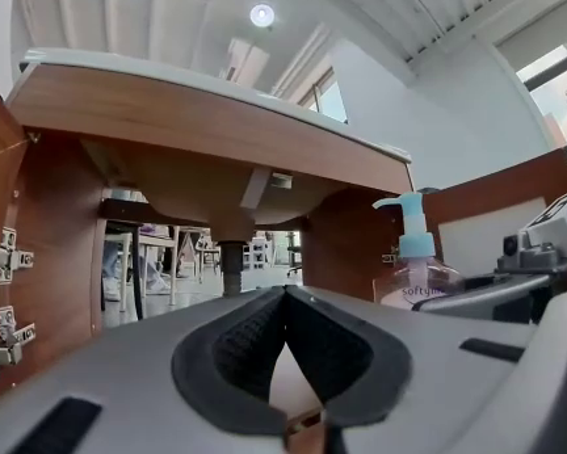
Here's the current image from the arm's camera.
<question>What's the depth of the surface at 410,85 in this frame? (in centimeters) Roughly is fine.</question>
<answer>Around 195 cm.</answer>
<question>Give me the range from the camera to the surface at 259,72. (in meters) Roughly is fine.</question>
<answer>I'd estimate 4.29 m.</answer>
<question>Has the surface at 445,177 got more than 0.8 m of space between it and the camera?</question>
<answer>Yes.</answer>
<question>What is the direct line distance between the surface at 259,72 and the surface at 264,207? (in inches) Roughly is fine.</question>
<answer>Roughly 226 in.</answer>
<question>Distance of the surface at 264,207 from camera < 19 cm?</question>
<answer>No.</answer>
